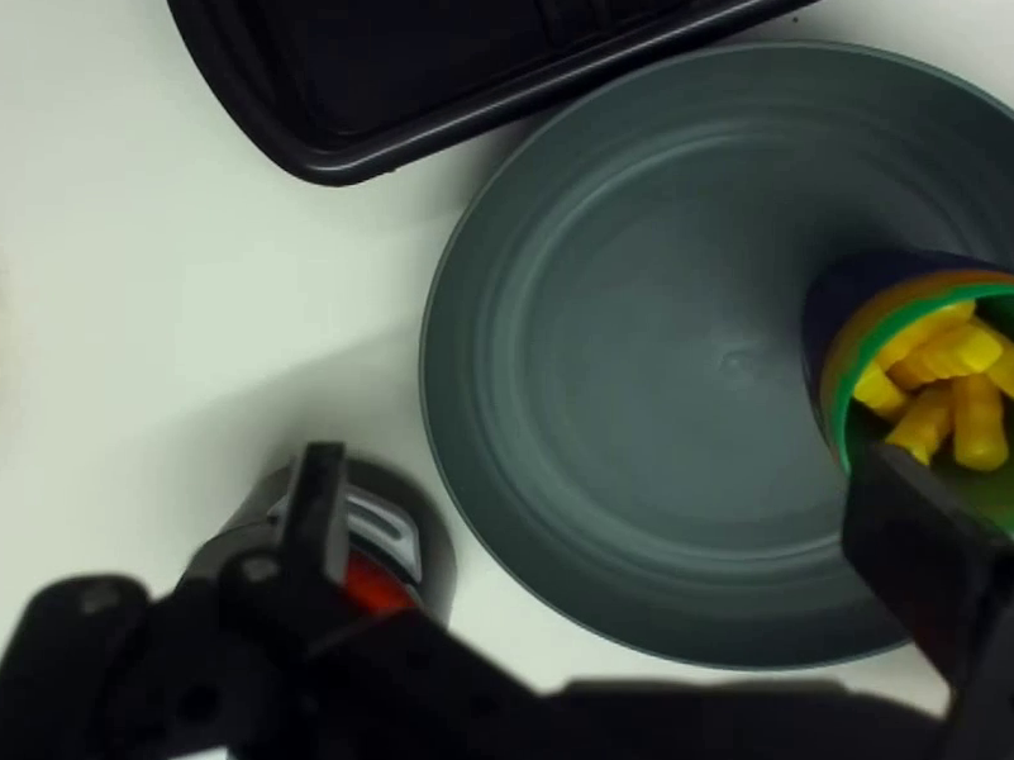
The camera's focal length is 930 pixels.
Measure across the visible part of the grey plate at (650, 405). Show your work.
True size ≈ 24.6 cm
Opposite edges: (554, 608), (938, 70)
Apparent size = √((938 - 554)² + (608 - 70)²) = 661 px
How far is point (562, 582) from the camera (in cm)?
39.9
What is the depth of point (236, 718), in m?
0.117
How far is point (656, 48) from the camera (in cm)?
32.3
